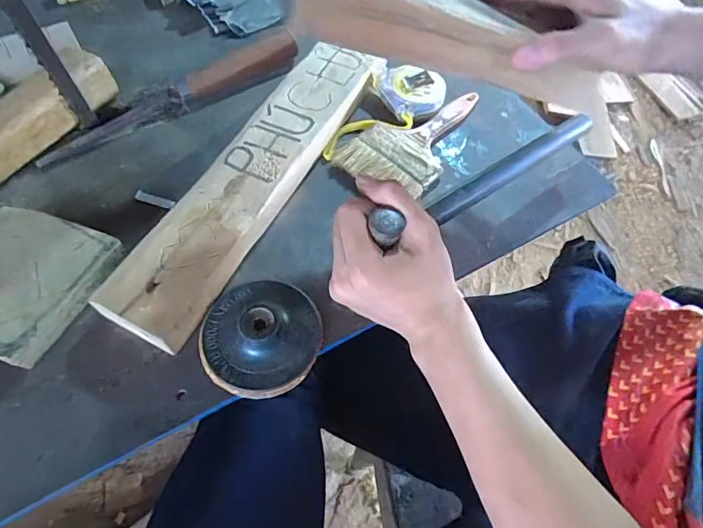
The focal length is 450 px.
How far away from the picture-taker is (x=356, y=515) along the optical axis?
0.945 metres

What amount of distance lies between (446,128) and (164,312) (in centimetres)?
33.0

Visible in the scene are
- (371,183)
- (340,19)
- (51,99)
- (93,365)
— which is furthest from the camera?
(51,99)

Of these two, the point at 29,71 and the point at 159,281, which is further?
the point at 29,71

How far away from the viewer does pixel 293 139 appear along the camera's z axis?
1.348 feet

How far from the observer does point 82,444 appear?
1.019 ft

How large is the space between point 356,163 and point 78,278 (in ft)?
0.839

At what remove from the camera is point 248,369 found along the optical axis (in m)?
0.332

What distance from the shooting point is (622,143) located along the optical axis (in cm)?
155.0

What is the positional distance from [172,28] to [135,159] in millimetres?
210

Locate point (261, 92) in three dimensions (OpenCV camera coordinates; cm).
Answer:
(-10.1, -19.1, 49.0)

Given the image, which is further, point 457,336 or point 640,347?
point 640,347

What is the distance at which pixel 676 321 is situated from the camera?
364mm

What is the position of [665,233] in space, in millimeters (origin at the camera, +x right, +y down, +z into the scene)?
(968, -98, 1399)

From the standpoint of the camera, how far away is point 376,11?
0.874 feet

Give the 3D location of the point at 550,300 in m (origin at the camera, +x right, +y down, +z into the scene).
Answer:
(0.186, 0.033, 0.427)

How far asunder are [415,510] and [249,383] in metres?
0.376

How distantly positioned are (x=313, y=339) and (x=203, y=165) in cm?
21.8

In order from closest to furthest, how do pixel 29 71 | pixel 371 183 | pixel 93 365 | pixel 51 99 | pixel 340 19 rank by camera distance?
1. pixel 340 19
2. pixel 371 183
3. pixel 93 365
4. pixel 51 99
5. pixel 29 71

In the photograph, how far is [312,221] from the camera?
41.2 centimetres

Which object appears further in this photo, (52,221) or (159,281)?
(52,221)

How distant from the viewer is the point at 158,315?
0.322 meters

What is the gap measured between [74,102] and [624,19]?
47.0cm
